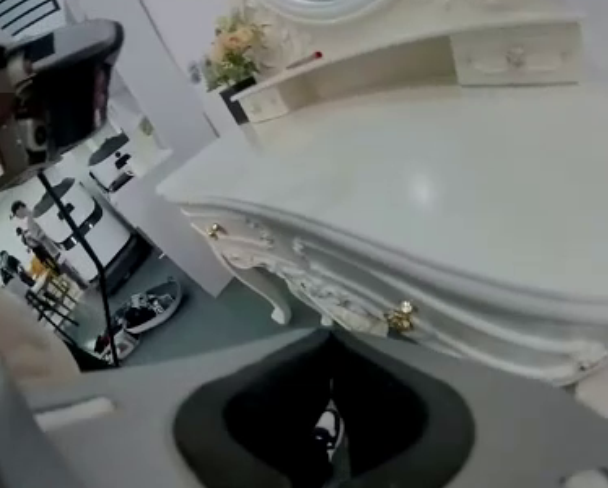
small shelf drawer visible? Return a boolean.
Answer: true
Please compare the surface at (171,64) and the surface at (321,196) and say which is nearer to the camera. Answer in a sentence.
Answer: When the surface at (171,64) and the surface at (321,196) are compared by distance to the camera, the closer is the surface at (321,196).
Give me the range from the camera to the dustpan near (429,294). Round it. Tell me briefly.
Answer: This photo doesn't show any dustpan.
